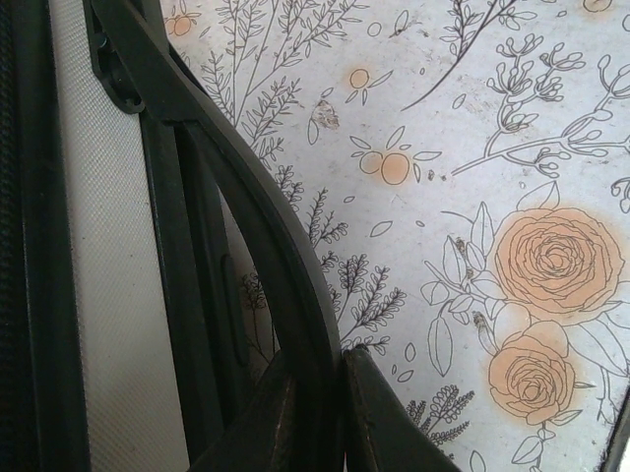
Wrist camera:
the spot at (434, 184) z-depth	14 cm.
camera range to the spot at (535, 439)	12 cm.
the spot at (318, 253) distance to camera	15 cm.
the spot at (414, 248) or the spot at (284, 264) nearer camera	The spot at (284, 264).
